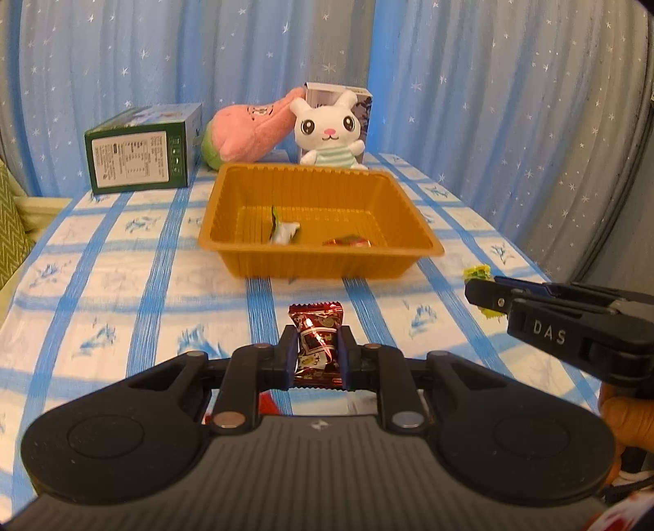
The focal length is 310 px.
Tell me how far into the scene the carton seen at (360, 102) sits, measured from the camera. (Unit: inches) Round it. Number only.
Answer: 22
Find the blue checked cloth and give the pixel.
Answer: (102, 286)
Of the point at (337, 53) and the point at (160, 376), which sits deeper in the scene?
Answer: point at (337, 53)
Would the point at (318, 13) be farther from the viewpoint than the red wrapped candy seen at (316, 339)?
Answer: yes
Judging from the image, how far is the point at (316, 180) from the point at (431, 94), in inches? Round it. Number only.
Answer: 22
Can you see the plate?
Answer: no
